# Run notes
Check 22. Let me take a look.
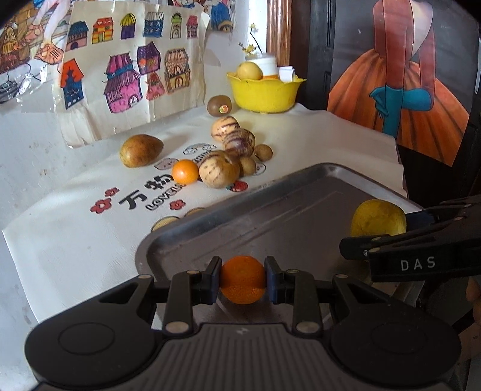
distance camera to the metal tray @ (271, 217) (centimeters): 24.1
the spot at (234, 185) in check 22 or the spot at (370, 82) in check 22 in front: spot at (234, 185) in check 22
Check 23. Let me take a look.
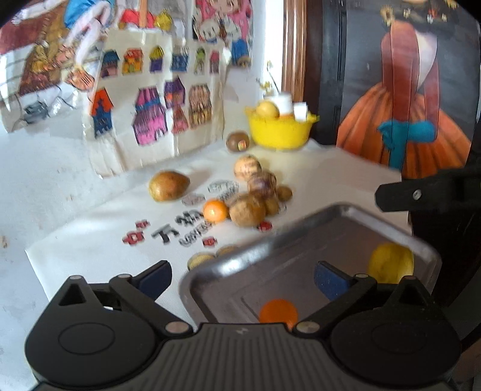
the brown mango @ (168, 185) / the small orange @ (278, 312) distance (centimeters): 25.1
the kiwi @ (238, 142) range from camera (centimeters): 55.7
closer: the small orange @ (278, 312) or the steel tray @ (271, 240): small orange
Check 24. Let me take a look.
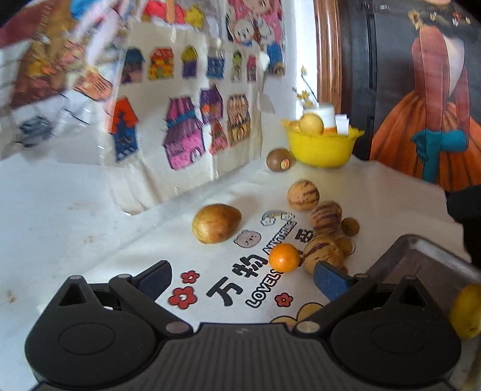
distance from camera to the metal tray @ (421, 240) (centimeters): 25.6
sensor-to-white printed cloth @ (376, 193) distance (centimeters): 41.8
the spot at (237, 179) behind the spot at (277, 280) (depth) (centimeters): 22.8
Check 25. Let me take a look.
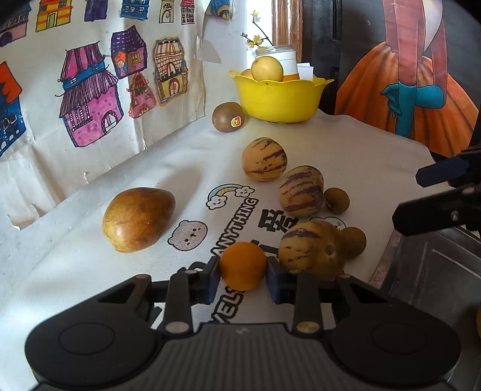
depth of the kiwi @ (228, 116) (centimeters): 37.1
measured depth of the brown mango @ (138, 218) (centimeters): 16.0
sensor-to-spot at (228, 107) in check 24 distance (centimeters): 38.7
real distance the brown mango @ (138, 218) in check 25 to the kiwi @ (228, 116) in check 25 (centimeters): 27.7
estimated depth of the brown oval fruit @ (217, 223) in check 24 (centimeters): 27.4
